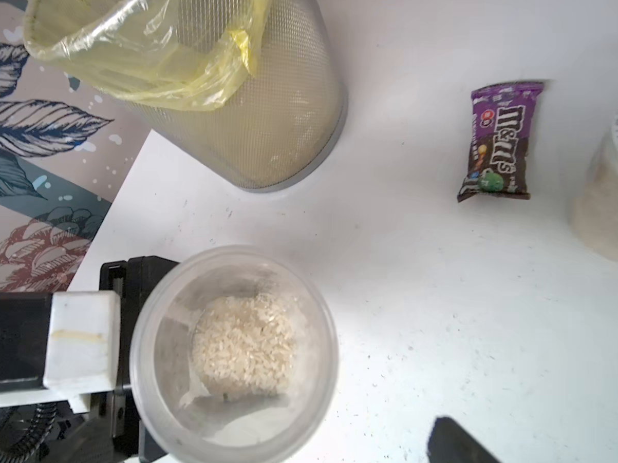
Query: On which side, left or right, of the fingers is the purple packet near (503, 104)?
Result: Right
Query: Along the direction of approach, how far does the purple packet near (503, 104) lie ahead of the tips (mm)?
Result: About 305 mm
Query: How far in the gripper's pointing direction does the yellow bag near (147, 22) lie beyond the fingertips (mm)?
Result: About 200 mm
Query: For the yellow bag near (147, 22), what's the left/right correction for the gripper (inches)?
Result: 3.3 in left
